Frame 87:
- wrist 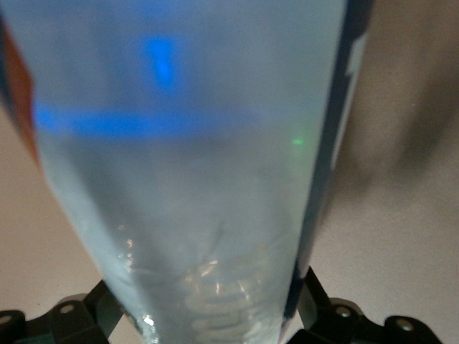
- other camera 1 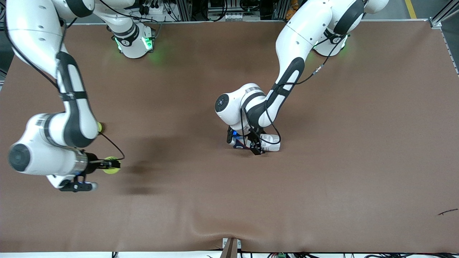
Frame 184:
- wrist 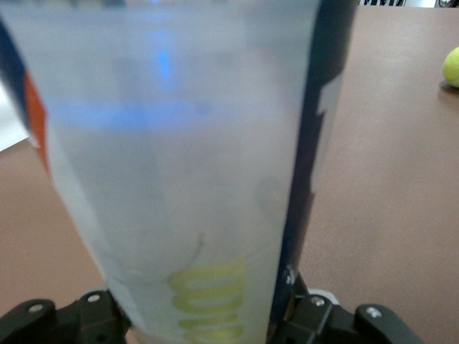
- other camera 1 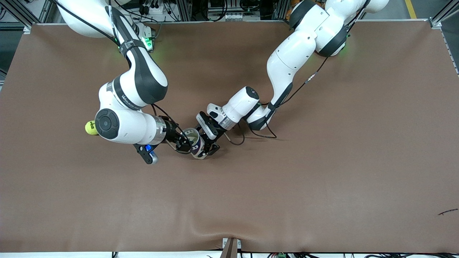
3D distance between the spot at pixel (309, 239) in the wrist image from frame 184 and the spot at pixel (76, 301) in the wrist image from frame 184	192 mm
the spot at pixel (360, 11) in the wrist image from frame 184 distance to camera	870 mm
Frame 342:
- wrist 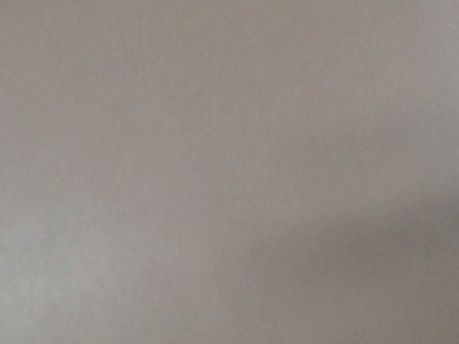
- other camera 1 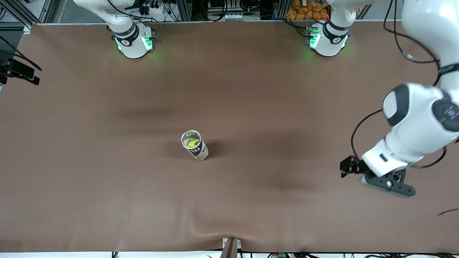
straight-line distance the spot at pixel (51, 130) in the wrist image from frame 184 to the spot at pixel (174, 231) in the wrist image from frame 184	35 mm
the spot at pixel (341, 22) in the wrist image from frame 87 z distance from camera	84 mm
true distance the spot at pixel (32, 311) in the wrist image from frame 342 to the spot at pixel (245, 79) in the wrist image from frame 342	207 mm
